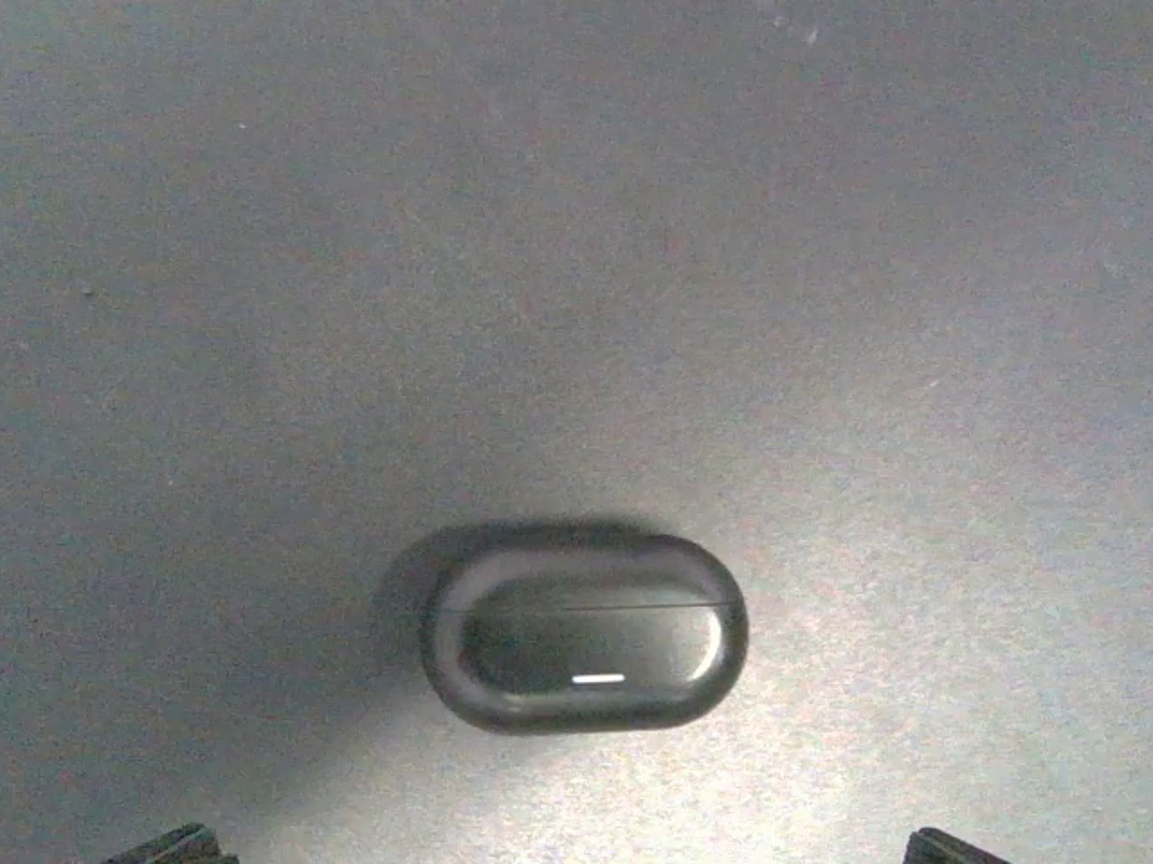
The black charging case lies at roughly 15.5 cm from the camera.
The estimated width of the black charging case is 3.9 cm.
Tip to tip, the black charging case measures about 6.6 cm.
